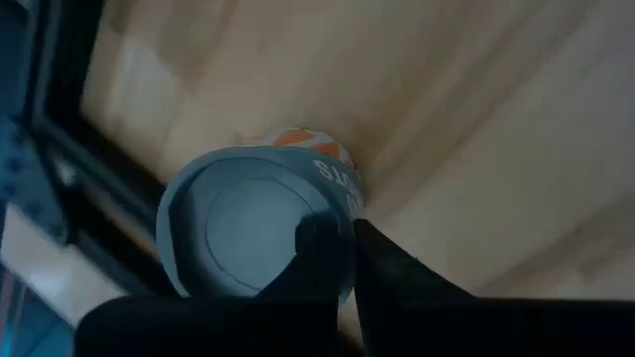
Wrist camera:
The distance from the camera to the can at (252, 234) is 4.4 inches.
The surface at (621, 199) appears at a camera distance of 4.6 inches.
Comparing the surface at (202, 242) and the surface at (73, 214), the more distant object is the surface at (73, 214).
The real-world distance between the surface at (621, 199) and the can at (252, 234) is approximately 5.3 inches.
The surface at (581, 297) has a depth from the camera of 5.2 inches.
